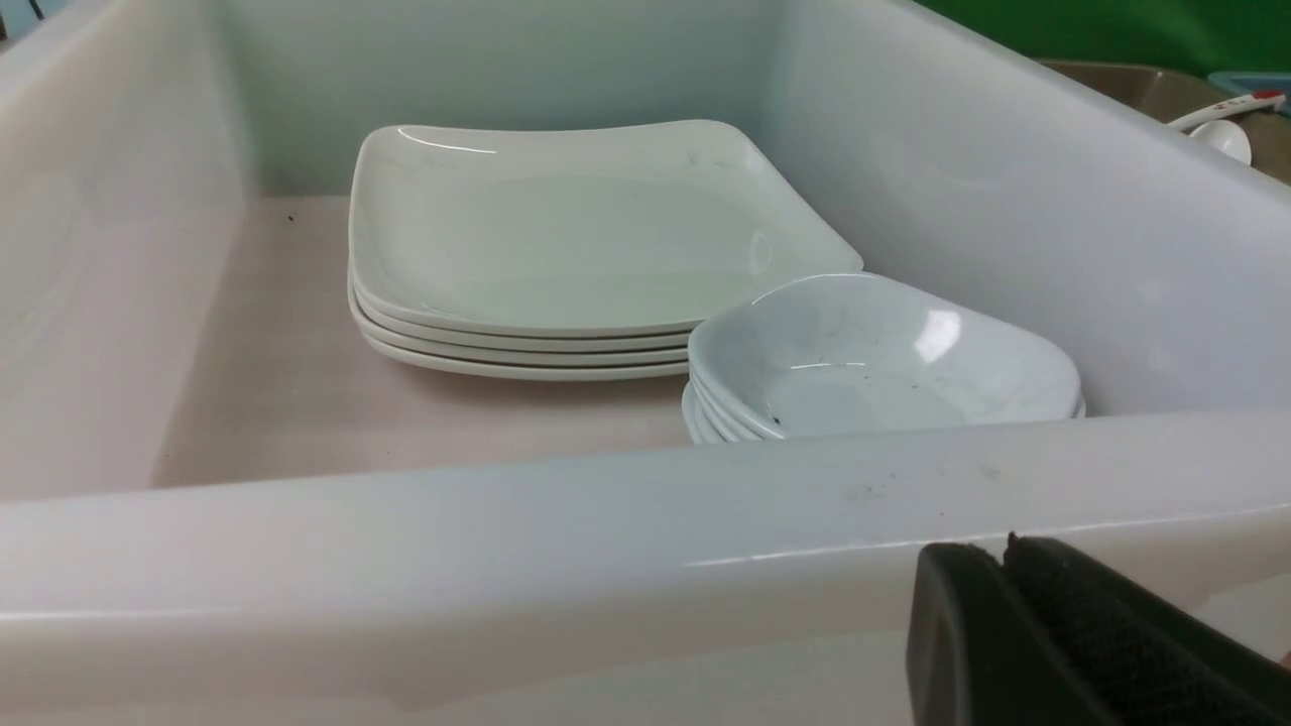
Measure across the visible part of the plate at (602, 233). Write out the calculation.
Real size: about 24.2 cm
Opposite edges: (350, 234), (828, 225)
Size in the image = sqrt((828 - 350)^2 + (234 - 225)^2) = 478 px
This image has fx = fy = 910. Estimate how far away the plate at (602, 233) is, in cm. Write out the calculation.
Depth = focal length * real size / size in the image = 910 * 24.2 / 478 = 46.1 cm
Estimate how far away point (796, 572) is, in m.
0.13
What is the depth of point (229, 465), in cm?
35.8
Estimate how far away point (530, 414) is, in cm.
39.4
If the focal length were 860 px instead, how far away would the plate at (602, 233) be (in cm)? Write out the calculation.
Depth = focal length * real size / size in the image = 860 * 24.2 / 478 = 43.5 cm
